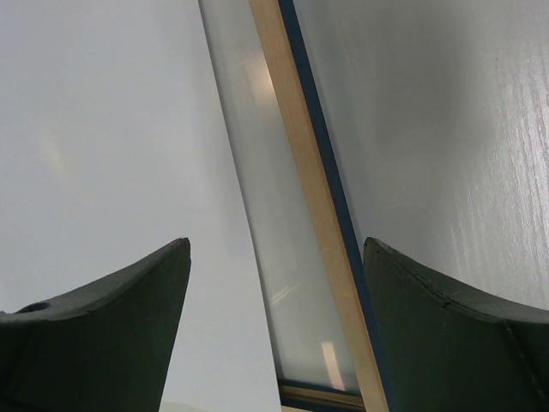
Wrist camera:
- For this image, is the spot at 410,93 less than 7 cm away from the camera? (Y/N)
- N
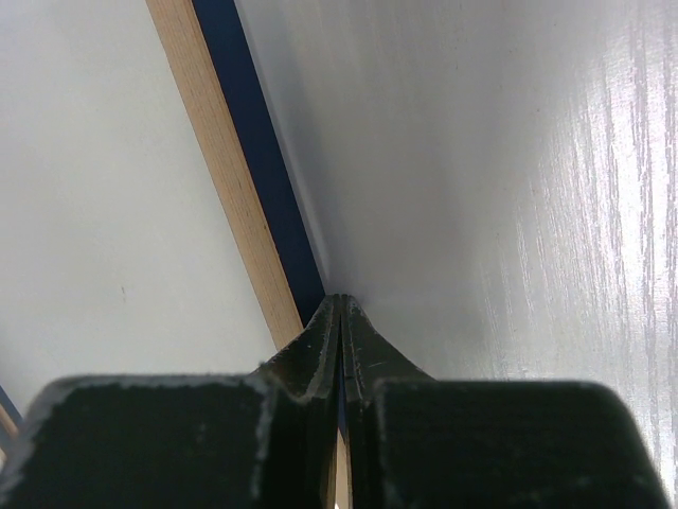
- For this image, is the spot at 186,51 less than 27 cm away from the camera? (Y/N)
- Y
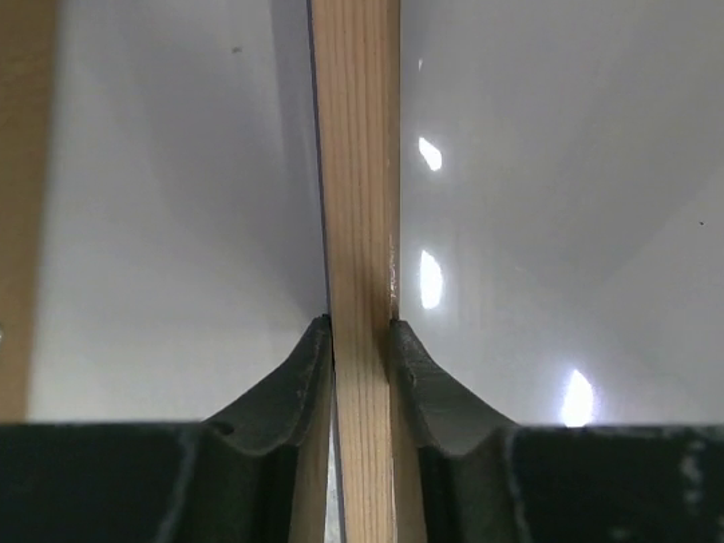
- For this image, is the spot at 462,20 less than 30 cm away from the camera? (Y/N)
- Y
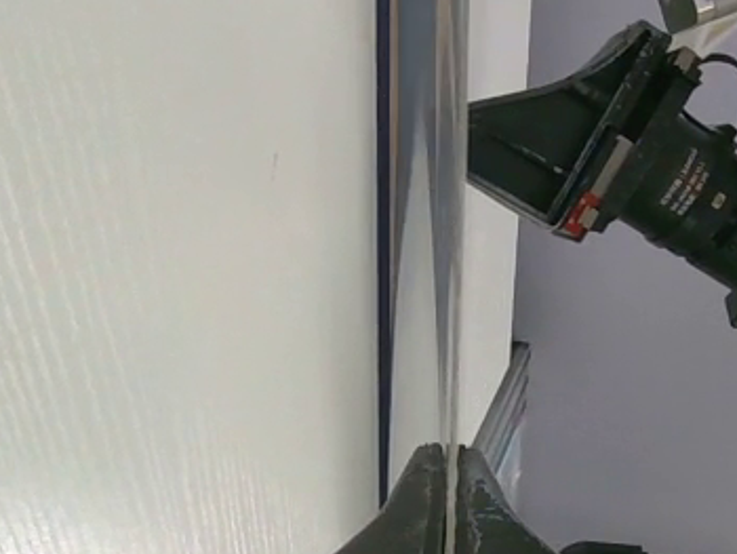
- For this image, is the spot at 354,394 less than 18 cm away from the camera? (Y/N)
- N
